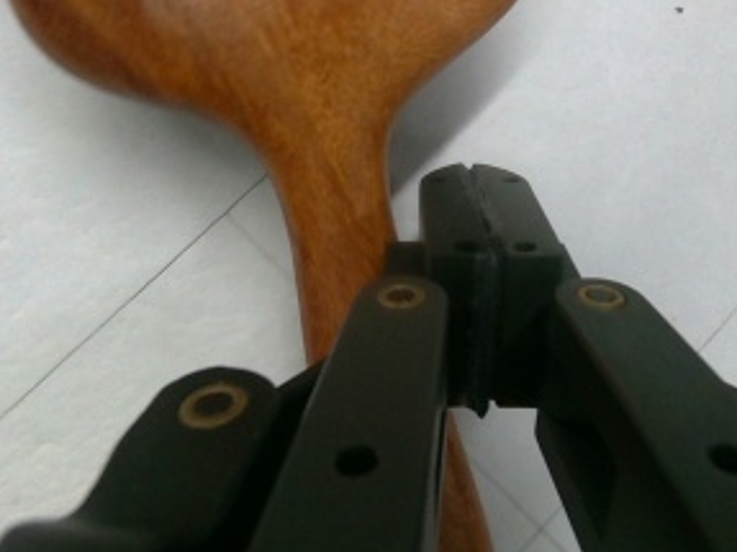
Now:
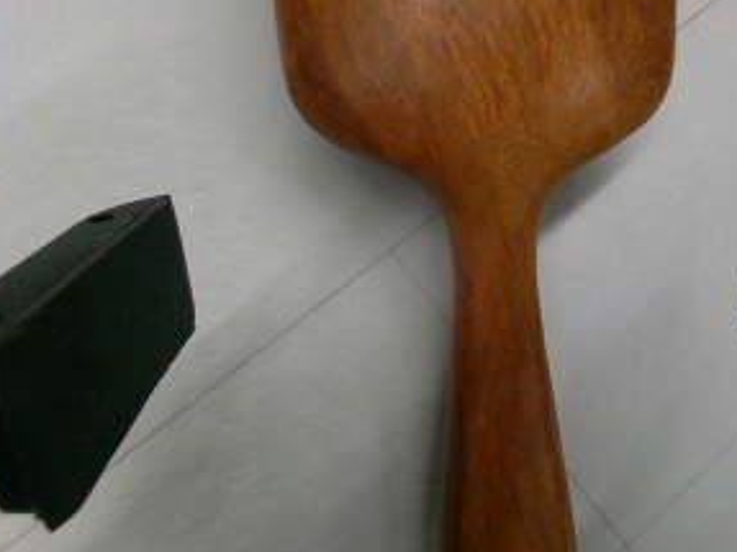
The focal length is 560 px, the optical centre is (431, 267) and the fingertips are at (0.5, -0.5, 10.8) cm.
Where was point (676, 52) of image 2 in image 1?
out of view
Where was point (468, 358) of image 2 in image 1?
[318, 337]
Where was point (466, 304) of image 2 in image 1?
[305, 271]
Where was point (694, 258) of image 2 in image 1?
[601, 186]
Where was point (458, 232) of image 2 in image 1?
[279, 183]
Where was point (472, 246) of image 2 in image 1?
[297, 198]
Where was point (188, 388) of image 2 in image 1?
out of view
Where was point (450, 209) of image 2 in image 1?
[263, 154]
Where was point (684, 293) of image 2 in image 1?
[595, 231]
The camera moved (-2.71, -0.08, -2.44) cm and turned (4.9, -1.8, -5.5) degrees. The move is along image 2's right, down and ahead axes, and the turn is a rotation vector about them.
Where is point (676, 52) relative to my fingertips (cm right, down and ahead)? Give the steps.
In image 1: out of view, so can't triangulate
Estimated depth ≈ 15.3 cm
Right of the camera = (x − centre x) × depth / focal length = (676 − 431) × 15.3 / 560 = 6.7 cm
Down from the camera = (y − centre y) × depth / focal length = (52 − 267) × 15.3 / 560 = -5.9 cm
From the fingertips = (right, down, depth) − fingertips = (6.7, -5.9, 15.3) − (0.5, -0.5, 10.8) = (6.2, -5.4, 4.5) cm
Between the fingers? no
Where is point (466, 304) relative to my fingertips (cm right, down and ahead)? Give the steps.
In image 1: (305, 271)
Lens distortion: small
With the camera's turn undone = (305, 271) rotated by (-4.9, 1.8, 5.5) degrees = (321, 308)
Parallax in x = 321 − 466 = -145 px
Pixels from centre = 321 − 431 = -110 px
Depth = (focal length × move right − pixels from centre × move ahead) / parallax = (560 × (-2.71) − (-110) × (-2.44)) / (-145) = (-1517.6 − 268.4) / (-145) = -1786 / (-145) = 12.3 cm
Right of the camera = (x − centre x) × depth / focal length = (466 − 431) × 12.3 / 560 = 0.8 cm
Down from the camera = (y − centre y) × depth / focal length = (304 − 267) × 12.3 / 560 = 0.8 cm
From the fingertips = (right, down, depth) − fingertips = (0.8, 0.8, 12.3) − (0.5, -0.5, 10.8) = (0.3, 1.3, 1.5) cm
Between the fingers? maybe
